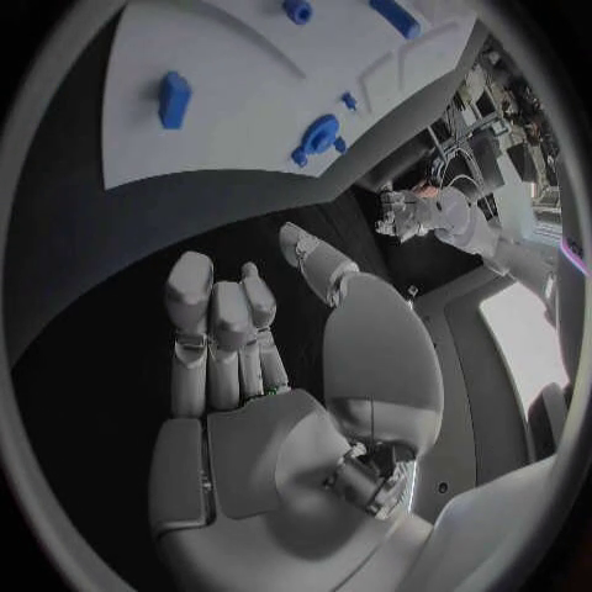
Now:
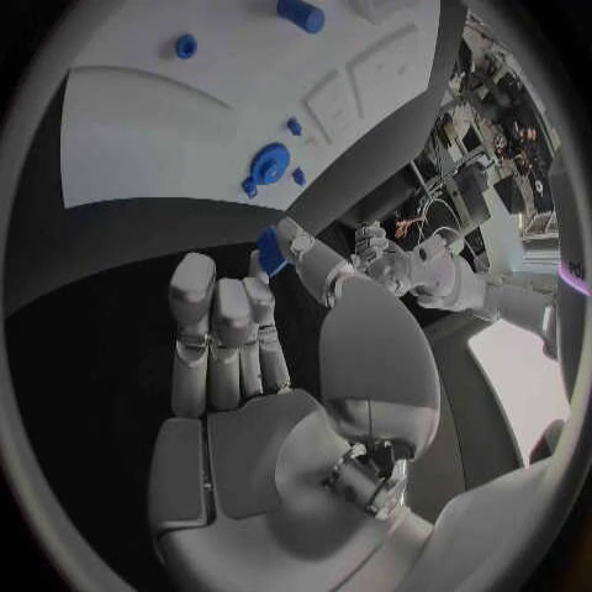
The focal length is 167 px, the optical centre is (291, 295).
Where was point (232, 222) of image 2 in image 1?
[271, 192]
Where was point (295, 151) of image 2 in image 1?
[343, 122]
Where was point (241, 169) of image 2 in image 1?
[294, 140]
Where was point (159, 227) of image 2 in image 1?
[205, 202]
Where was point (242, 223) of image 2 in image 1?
[278, 192]
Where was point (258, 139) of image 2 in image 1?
[315, 111]
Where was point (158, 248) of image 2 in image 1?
[199, 225]
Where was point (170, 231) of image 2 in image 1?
[215, 205]
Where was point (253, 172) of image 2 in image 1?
[305, 142]
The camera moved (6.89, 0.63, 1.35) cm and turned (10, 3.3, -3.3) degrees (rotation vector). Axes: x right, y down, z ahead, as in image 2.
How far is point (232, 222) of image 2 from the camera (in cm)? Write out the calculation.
In image 1: (271, 192)
Lens distortion: too large to triangulate
Estimated depth ≈ 31.4 cm
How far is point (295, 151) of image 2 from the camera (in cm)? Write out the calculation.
In image 1: (343, 122)
Lens distortion: too large to triangulate
Estimated depth ≈ 21.9 cm
